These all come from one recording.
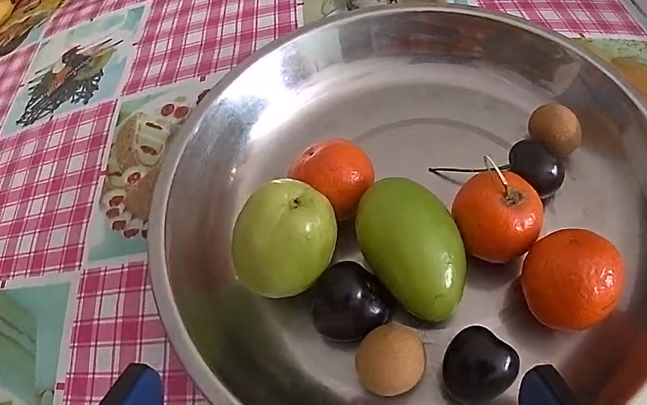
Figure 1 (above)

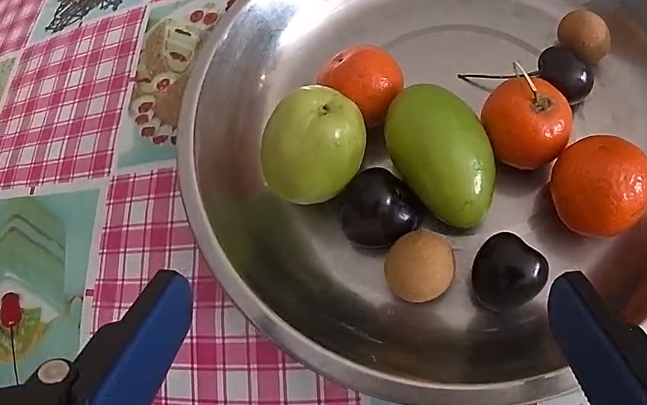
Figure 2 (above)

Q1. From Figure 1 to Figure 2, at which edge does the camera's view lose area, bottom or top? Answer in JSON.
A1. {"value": "top"}

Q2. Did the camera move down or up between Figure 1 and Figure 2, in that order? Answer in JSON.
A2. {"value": "down"}

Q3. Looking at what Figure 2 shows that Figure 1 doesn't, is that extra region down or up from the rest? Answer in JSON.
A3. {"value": "down"}

